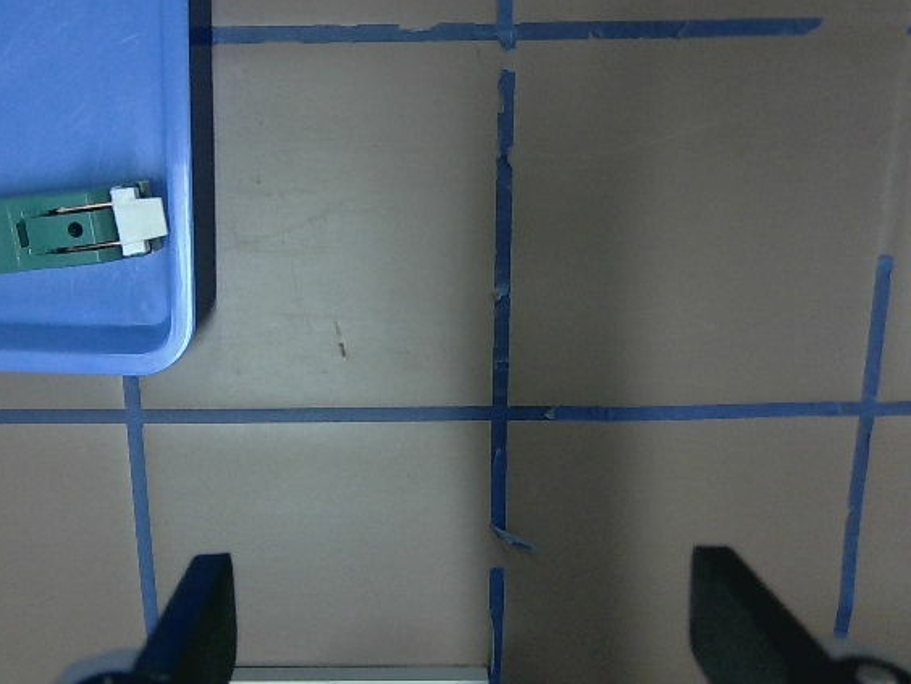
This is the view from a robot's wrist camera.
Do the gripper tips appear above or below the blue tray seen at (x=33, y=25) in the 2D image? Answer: below
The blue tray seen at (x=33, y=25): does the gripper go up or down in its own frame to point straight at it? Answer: up
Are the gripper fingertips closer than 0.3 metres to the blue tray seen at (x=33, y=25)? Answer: no
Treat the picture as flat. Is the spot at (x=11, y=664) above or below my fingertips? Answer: below
